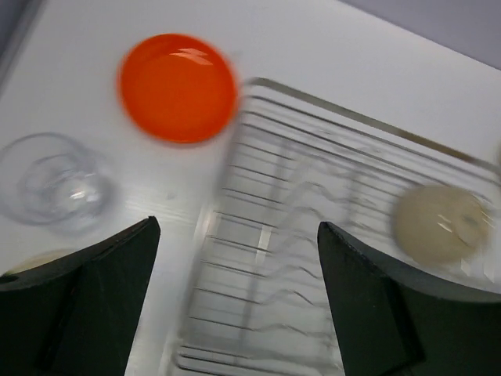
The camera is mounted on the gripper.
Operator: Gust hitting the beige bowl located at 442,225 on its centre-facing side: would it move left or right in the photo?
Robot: Right
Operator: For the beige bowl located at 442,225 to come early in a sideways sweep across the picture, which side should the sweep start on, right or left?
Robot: Right
